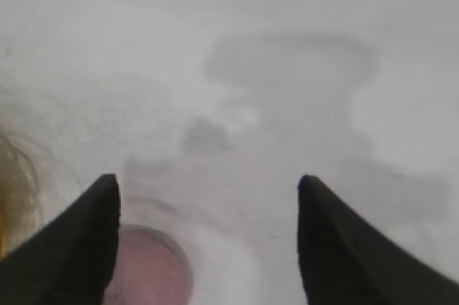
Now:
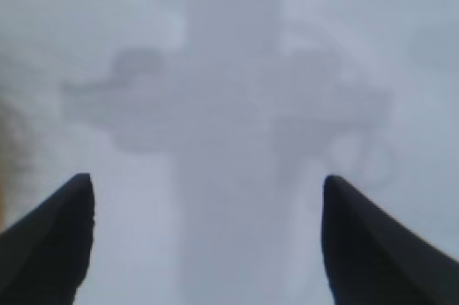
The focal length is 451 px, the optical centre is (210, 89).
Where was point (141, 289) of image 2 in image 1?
out of view
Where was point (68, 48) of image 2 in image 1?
[68, 94]
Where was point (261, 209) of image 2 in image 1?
[253, 241]
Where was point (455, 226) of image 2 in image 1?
out of view
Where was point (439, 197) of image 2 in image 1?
[442, 220]
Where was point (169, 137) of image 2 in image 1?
[159, 169]
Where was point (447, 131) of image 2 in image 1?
[435, 146]
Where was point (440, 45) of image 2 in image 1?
[410, 59]
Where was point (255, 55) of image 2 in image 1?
[231, 84]
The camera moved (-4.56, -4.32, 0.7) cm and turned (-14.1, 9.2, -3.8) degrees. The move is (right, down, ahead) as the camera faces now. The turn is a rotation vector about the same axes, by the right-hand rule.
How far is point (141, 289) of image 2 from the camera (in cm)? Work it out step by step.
In image 1: out of view, so can't triangulate
Depth by eye ≈ 24.4 cm
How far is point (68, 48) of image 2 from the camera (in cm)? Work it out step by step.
In image 1: (68, 94)
Lens distortion: small
With the camera's turn undone = (68, 94) rotated by (14.1, -9.2, 3.8) degrees = (-19, -36)
Shift in x = -19 − 68 = -87 px
Pixels from centre = -19 − 210 = -229 px
Depth = (focal length × move right − pixels from centre × move ahead) / shift = (451 × (-4.56) − (-229) × 0.7) / (-87) = (-2056.56 − (-160.3)) / (-87) = -1896.26 / (-87) = 21.8 cm
